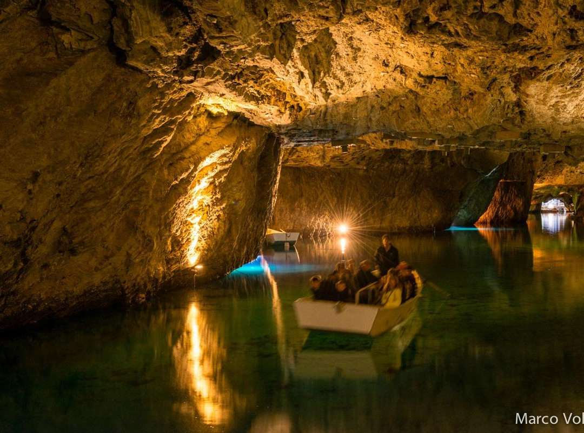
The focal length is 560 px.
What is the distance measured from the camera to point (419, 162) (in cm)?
2747

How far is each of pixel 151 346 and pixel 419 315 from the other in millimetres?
4396

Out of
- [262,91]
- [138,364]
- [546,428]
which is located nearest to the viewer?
[546,428]

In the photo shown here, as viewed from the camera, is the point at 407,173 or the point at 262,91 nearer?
the point at 262,91

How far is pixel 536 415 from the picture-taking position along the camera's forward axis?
5098 mm

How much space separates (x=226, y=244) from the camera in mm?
14078

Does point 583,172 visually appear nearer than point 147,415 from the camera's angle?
No

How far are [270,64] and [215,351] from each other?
439cm

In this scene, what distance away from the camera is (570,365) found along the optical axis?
21.4 feet

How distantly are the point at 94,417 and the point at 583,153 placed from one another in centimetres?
1274

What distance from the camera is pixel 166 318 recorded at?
9562mm

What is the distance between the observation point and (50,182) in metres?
7.66

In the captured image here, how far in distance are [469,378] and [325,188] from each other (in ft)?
71.1

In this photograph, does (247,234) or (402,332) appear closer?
(402,332)

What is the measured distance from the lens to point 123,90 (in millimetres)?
7988

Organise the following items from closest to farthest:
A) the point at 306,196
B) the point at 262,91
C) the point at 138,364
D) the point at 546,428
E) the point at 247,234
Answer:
the point at 546,428 → the point at 138,364 → the point at 262,91 → the point at 247,234 → the point at 306,196

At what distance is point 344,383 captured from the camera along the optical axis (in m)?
6.12

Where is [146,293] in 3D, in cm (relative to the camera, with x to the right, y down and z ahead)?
(-287, 152, 1100)

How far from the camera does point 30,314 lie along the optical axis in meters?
8.74

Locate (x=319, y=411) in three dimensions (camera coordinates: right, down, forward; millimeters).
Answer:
(261, 1863, 5324)

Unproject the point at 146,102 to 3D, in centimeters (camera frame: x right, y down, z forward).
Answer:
(-219, -172, 843)

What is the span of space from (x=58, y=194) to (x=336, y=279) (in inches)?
165

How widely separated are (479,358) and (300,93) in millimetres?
5627
